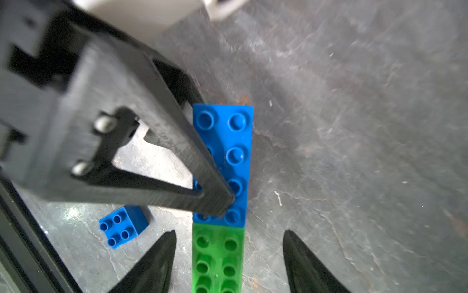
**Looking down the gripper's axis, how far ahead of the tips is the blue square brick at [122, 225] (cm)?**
5.1 centimetres or so.

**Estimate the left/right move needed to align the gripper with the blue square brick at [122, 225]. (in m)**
About 0.109 metres left.

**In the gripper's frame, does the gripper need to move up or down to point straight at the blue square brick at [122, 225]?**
Move down.

